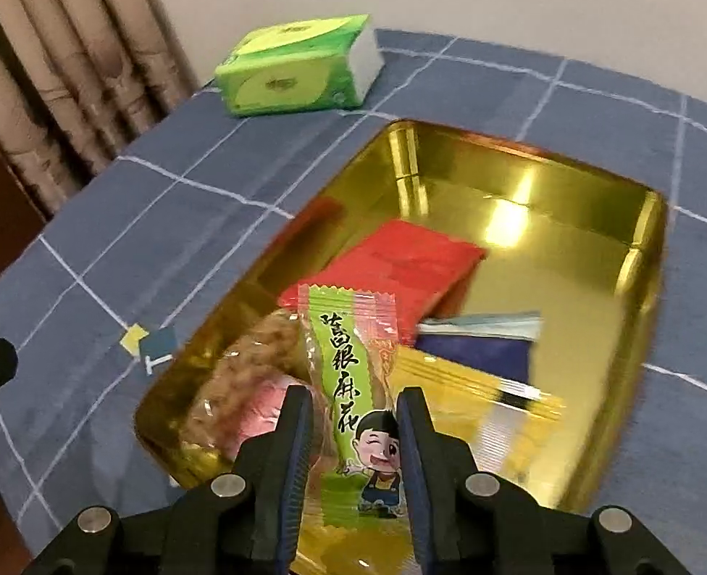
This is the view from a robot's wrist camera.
<question>Which is at less depth: the green snack packet @ (357,372) or the surface at (27,461)?</question>
<answer>The green snack packet @ (357,372) is in front.</answer>
<question>What distance is the gold tin @ (639,257) from the camera at? (in mm)</question>
<answer>It's roughly 221 millimeters from the lens.</answer>
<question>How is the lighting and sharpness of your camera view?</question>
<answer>The scene is lit well enough to see clearly, with a bright glare on the shiny metal and a slightly soft image.</answer>
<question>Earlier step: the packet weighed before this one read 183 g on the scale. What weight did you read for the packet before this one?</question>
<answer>The packet before this one read 183 g.</answer>
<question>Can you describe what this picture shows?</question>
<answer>A gripper is at a green snack packet with a cartoon figure on it, over a shiny gold tray of assorted packets on a blue cloth with white lines, with a green pack and a patterned curtain behind.</answer>
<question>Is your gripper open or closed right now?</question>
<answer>Partly open, around a packet</answer>
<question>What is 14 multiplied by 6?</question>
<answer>14 multiplied by 6 is 84.</answer>
